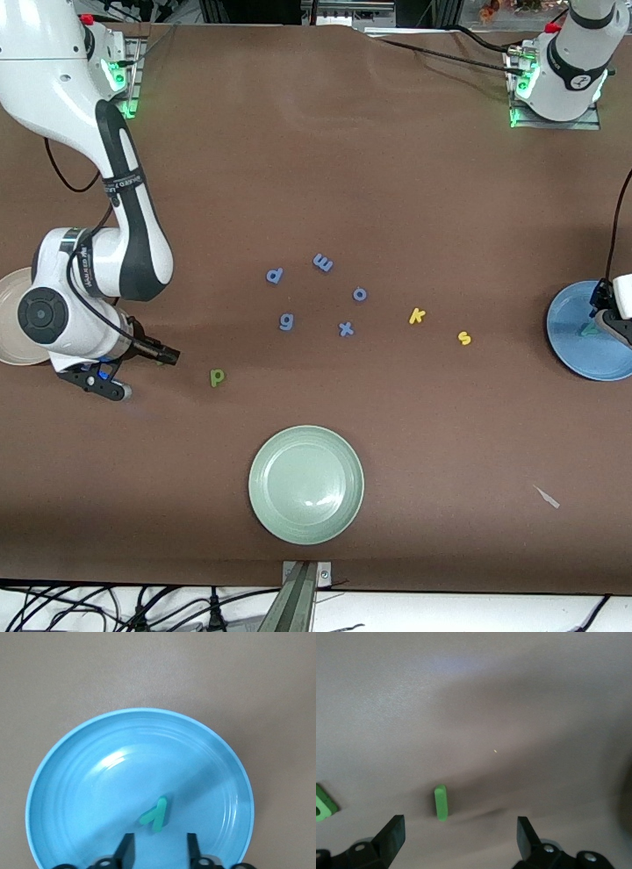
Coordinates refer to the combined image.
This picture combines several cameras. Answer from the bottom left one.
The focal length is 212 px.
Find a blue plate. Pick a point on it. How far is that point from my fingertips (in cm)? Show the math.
Where the fingertips would meet: pixel (159, 845), depth ≈ 16.4 cm
Blue plate: pixel (79, 773), depth ≈ 18.8 cm
Forward = object depth - fingertip depth = 18.8 - 16.4 = 2.4 cm
Right of the fingertips ≈ -7.4 cm
Down from the fingertips ≈ -5.4 cm
Straight-line distance = √(forward² + right² + down²) = √(2.4² + (-7.4)² + (-5.4)²) = 9.5 cm
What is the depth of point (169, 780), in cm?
20.1
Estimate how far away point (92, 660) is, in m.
0.184
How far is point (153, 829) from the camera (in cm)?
20.2
